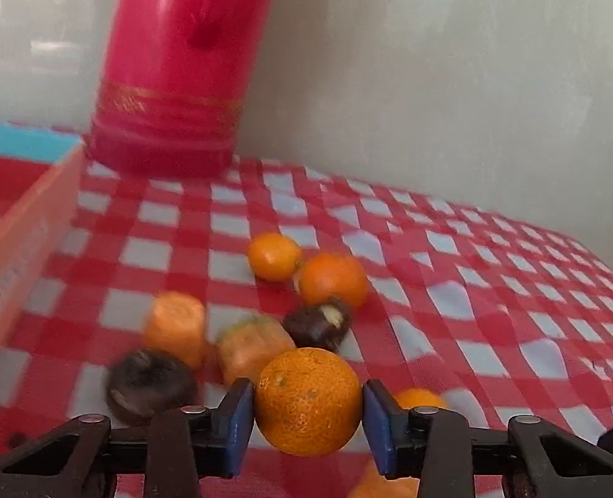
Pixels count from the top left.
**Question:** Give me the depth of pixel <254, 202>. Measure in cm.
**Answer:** 41.1

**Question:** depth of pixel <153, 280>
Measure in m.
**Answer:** 0.264

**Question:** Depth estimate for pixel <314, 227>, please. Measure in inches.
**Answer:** 15.7

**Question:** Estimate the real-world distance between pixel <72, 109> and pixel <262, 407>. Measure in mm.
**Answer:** 501

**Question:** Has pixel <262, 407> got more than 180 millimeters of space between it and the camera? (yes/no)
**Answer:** no

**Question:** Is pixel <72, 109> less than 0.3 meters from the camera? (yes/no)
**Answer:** no

